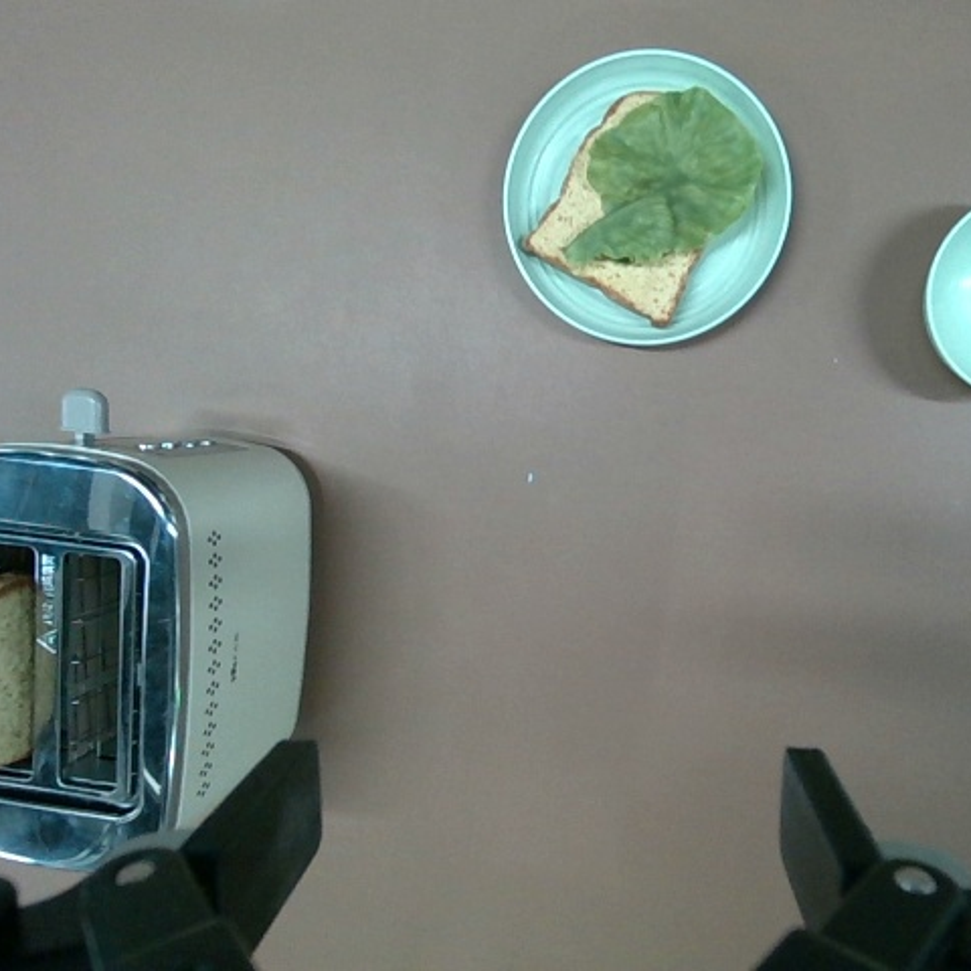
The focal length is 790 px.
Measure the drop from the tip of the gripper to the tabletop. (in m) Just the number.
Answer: 0.425
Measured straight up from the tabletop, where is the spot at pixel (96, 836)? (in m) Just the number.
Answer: 0.169
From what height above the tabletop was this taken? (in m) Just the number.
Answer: 0.581
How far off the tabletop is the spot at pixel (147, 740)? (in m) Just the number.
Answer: 0.172
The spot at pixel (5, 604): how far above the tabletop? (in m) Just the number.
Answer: 0.184
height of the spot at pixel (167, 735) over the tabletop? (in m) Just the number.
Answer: 0.172
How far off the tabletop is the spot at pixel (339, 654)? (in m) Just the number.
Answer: 0.000
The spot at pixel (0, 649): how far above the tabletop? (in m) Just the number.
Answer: 0.185
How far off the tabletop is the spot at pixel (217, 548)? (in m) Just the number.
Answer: 0.140
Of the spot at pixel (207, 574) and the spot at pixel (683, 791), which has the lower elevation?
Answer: spot at pixel (683, 791)
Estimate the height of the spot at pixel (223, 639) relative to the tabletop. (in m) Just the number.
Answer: 0.134
